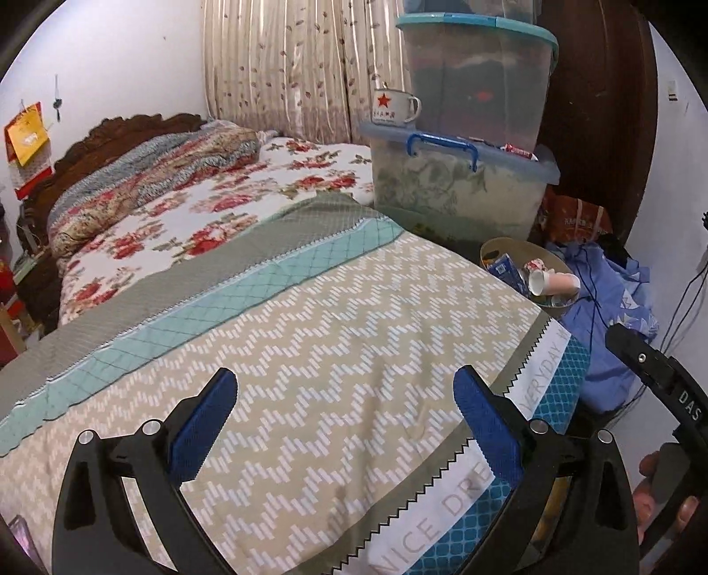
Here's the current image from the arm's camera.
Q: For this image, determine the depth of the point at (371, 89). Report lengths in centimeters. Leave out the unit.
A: 100.8
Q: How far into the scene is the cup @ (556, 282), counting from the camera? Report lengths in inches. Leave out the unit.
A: 14.8
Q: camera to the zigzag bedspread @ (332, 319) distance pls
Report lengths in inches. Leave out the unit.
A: 12.6
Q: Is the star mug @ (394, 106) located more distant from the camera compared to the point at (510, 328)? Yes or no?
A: Yes
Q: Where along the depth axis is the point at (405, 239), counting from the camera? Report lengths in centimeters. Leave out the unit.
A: 47.0
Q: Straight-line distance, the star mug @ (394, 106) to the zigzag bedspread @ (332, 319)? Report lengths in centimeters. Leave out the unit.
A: 48.9
